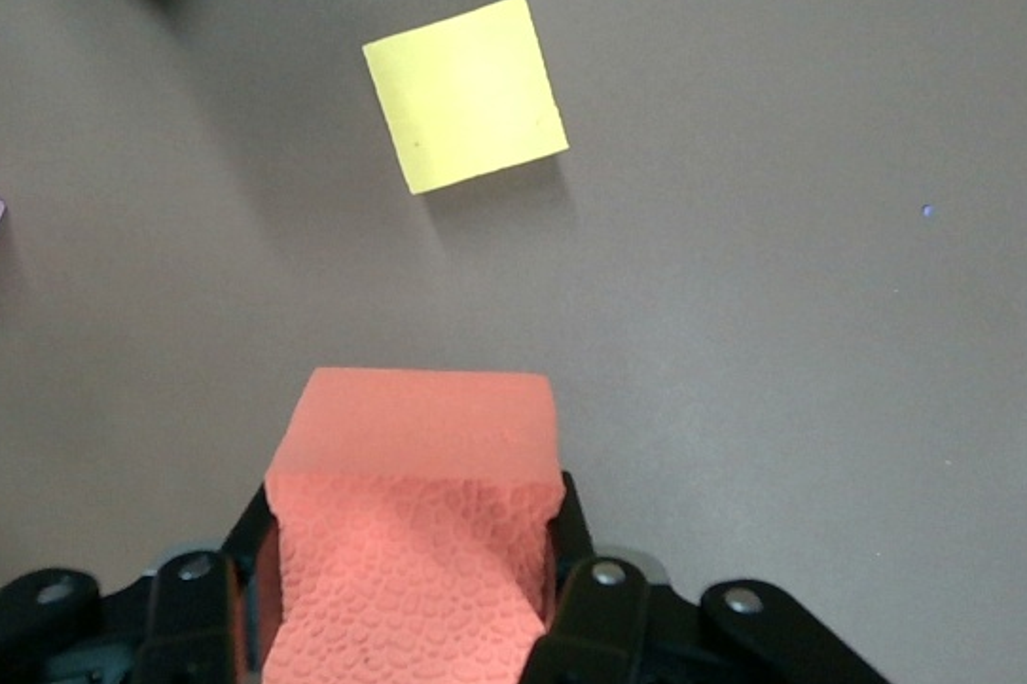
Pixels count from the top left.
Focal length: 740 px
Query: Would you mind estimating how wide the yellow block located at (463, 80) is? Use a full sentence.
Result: The yellow block located at (463, 80) has a width of 62mm.
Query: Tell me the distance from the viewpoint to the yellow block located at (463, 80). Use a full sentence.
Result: From the lens, the yellow block located at (463, 80) is about 274mm away.
